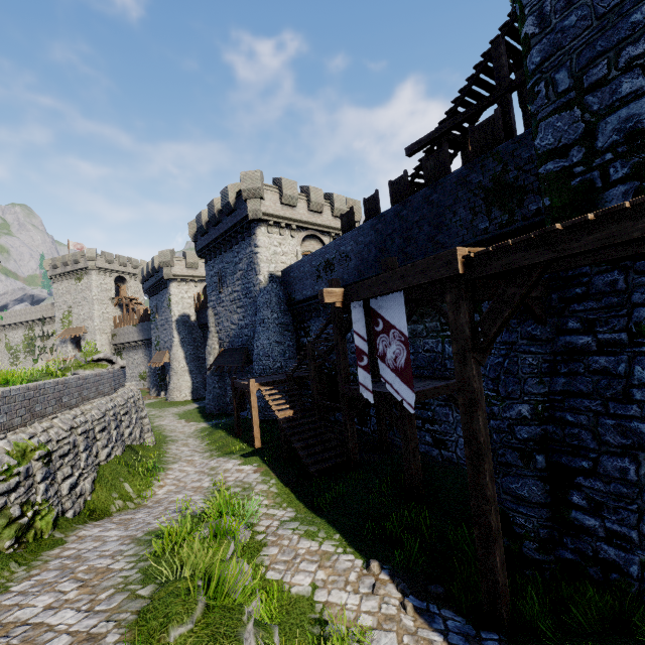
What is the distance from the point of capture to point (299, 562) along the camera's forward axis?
22.3 ft

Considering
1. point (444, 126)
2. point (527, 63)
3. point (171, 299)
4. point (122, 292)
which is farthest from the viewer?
point (122, 292)

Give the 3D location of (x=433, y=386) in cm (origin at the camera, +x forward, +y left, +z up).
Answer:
(1002, -346, -199)

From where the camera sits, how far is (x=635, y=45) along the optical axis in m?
5.38

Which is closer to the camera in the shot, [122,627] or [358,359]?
[122,627]

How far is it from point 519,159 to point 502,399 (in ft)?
22.8

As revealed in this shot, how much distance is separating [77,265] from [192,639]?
64945 millimetres

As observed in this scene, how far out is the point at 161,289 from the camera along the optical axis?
39.2 metres

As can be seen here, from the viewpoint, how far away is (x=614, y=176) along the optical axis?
5746 millimetres

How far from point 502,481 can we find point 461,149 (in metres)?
13.2

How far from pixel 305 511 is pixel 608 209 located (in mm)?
9443

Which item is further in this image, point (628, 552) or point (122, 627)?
point (628, 552)

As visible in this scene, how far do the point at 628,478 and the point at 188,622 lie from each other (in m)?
6.49

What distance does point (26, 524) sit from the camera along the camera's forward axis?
687 cm

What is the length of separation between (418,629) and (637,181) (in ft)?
26.8

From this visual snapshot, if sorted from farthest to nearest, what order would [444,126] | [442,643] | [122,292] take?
[122,292] → [444,126] → [442,643]

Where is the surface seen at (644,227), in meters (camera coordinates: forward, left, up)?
(3.31, -3.31, 0.98)

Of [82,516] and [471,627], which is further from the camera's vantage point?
[82,516]

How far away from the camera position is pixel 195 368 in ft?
123

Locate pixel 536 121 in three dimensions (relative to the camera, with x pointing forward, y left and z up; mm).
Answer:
(6883, -4571, 4291)

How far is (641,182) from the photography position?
17.8ft

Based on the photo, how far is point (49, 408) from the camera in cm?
933

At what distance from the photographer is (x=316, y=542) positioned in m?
7.44
